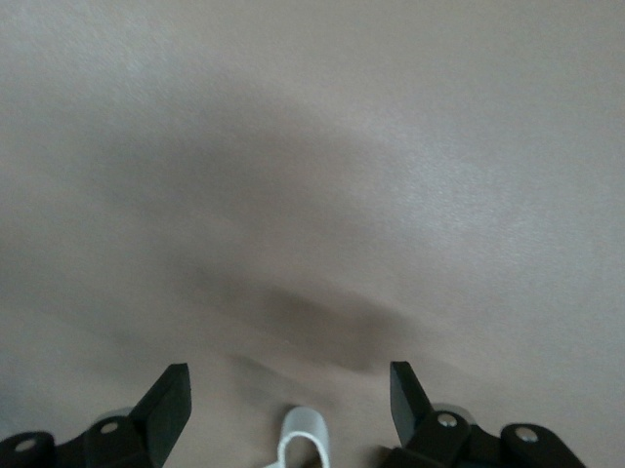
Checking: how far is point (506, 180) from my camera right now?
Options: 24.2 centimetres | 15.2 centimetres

15.2 centimetres

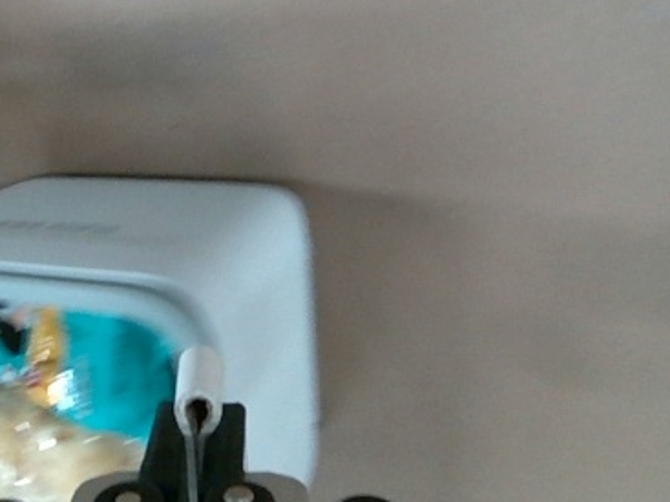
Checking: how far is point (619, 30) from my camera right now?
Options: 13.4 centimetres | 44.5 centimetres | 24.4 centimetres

24.4 centimetres

